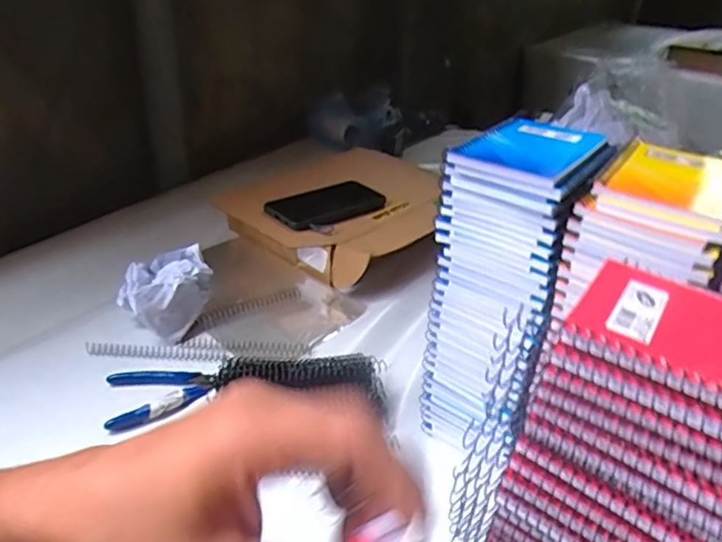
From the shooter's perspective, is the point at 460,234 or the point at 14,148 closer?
the point at 460,234

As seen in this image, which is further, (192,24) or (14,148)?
(192,24)

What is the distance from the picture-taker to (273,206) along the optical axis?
784 millimetres

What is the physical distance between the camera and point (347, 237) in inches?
29.62

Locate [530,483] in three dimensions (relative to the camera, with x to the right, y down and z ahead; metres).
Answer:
(0.089, 0.112, 0.303)

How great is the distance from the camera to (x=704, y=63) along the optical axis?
2110 millimetres

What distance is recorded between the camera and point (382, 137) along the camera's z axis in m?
1.127

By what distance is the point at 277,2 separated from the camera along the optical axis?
115.9 cm

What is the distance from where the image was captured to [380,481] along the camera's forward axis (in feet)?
0.584

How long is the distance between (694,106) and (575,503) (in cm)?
199.2

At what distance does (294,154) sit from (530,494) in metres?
0.975

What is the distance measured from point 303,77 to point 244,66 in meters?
0.146

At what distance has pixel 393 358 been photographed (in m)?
0.635

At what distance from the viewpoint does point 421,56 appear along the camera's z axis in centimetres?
164.7

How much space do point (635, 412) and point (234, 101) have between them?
39.62 inches

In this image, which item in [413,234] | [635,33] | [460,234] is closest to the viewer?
[460,234]

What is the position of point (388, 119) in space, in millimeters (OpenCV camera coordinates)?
(56, -308, 1168)

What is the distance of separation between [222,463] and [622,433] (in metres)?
0.182

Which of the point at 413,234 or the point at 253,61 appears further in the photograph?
the point at 253,61

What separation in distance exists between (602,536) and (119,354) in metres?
0.501

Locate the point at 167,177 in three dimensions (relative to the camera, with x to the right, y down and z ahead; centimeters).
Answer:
(-37.5, -18.2, 109.9)

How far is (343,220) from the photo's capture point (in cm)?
79.5

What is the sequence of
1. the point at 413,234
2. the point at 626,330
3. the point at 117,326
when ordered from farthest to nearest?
1. the point at 413,234
2. the point at 117,326
3. the point at 626,330
